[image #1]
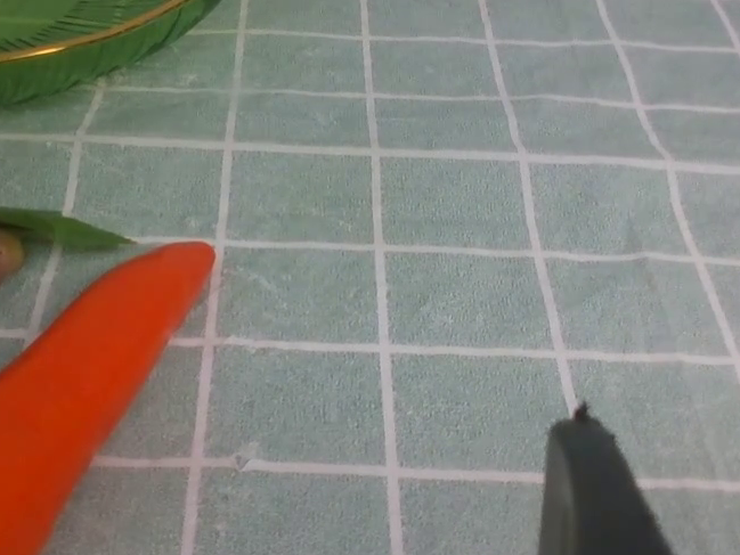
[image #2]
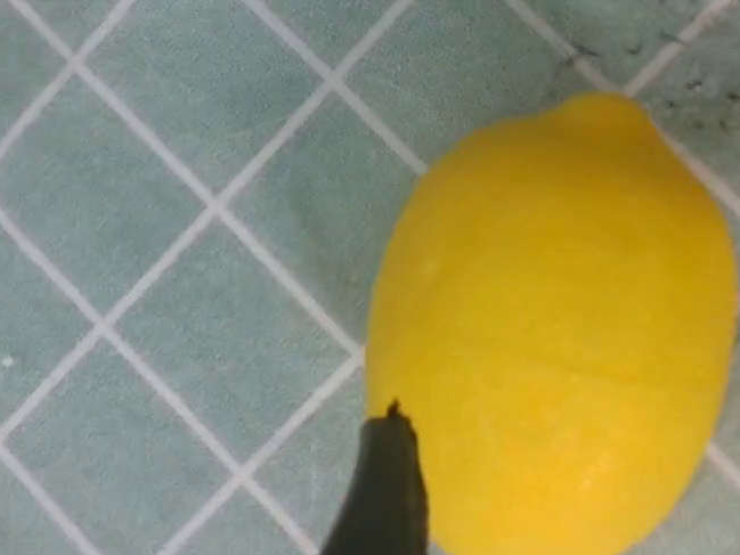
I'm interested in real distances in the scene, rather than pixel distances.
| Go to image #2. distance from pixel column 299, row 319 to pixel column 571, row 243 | 8.4cm. |
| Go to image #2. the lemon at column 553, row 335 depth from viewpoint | 16.9cm. |
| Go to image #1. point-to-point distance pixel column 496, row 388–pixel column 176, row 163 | 12.8cm. |
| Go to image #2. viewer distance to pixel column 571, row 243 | 17.0cm. |
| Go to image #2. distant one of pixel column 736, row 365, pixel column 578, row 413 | Pixel column 736, row 365. |
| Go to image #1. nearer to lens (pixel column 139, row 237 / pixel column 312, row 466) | Pixel column 312, row 466. |
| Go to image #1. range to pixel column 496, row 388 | 27.3cm. |
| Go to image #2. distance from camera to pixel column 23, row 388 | 24.7cm. |
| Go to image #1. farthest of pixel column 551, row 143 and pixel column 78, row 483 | Pixel column 551, row 143. |
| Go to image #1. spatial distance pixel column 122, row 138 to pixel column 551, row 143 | 14.3cm. |
